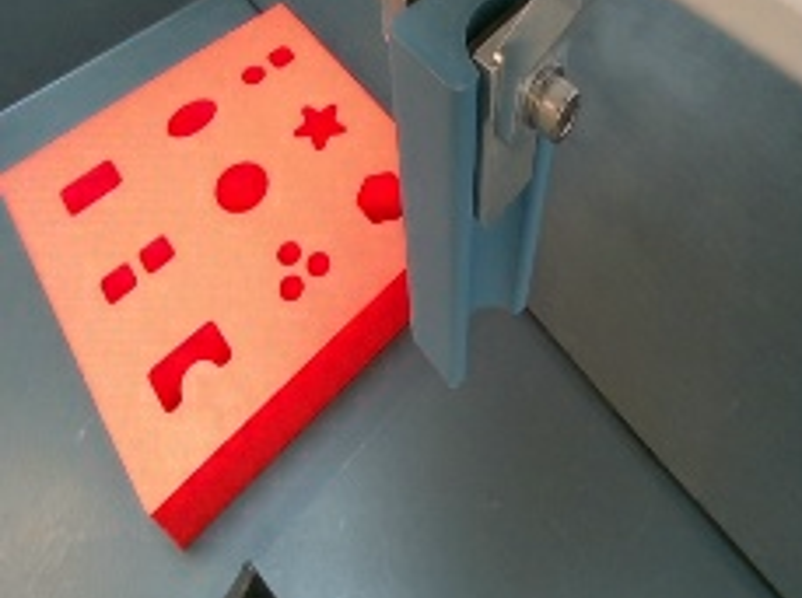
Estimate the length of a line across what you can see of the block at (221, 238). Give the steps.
Real size ≈ 22.9 cm
Edge pixels: (134, 96), (322, 403)
Apparent size = √((322 - 134)² + (403 - 96)²) = 360 px
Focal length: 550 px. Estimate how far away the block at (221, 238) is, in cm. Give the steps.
Depth = focal length × real size / apparent size = 550 × 22.9 / 360 = 35.0 cm
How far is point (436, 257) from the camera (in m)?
0.16
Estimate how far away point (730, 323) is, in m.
0.31
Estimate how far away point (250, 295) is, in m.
0.33
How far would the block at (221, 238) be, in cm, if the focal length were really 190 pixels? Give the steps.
Depth = focal length × real size / apparent size = 190 × 22.9 / 360 = 12.1 cm
